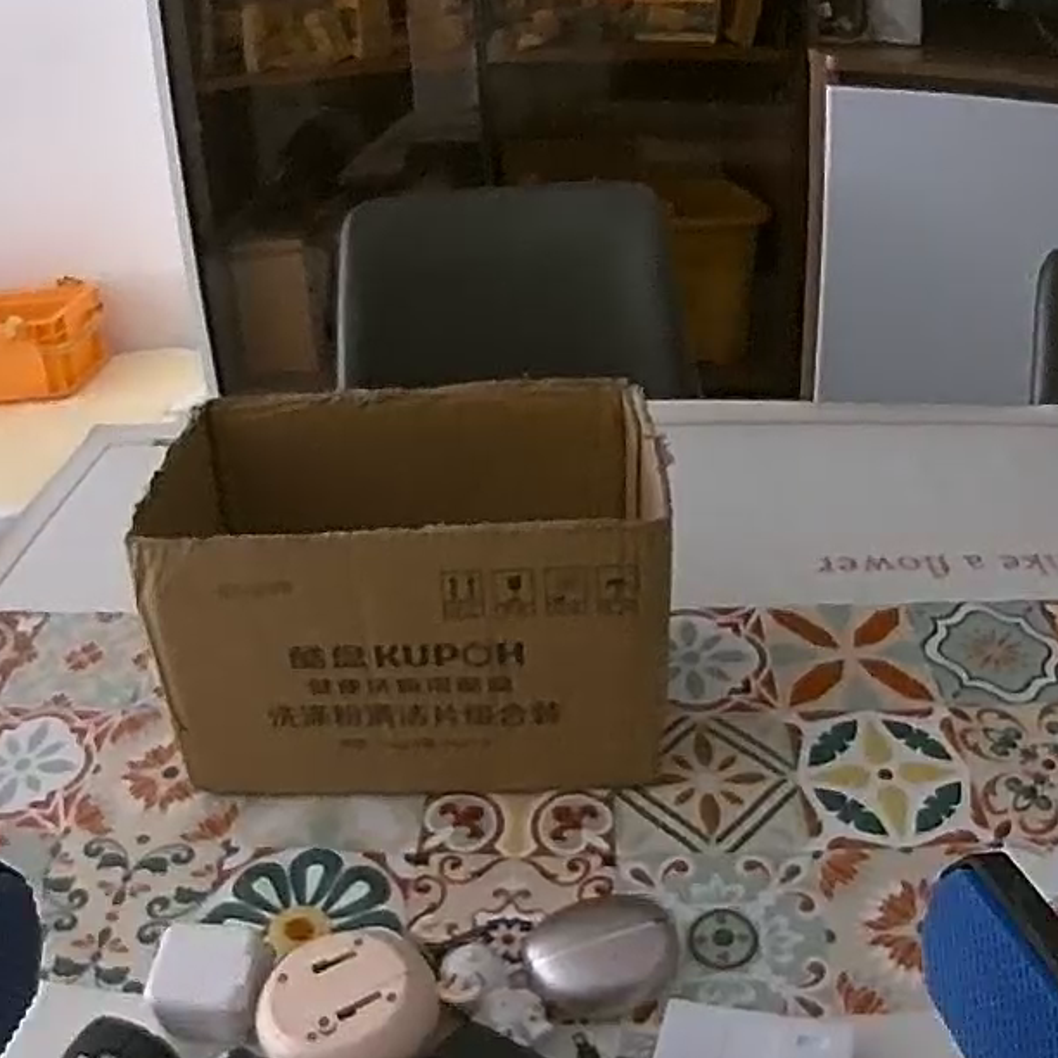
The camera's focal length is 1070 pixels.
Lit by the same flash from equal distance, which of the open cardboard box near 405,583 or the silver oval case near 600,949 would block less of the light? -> the silver oval case
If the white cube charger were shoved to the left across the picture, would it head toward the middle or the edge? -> the edge
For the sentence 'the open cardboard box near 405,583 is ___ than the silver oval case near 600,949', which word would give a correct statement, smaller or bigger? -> bigger
